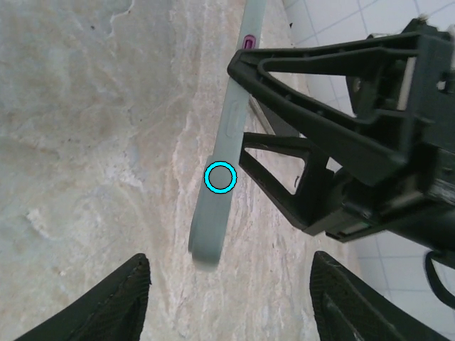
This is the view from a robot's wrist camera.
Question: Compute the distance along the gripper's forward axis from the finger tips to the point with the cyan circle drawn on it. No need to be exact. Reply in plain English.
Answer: To be level with the point with the cyan circle drawn on it, the gripper must still advance 1 inch.

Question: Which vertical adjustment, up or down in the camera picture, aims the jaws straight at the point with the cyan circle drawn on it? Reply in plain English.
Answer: As shown by the wrist cam, the gripper reaches the point with the cyan circle drawn on it in aim by moving up.

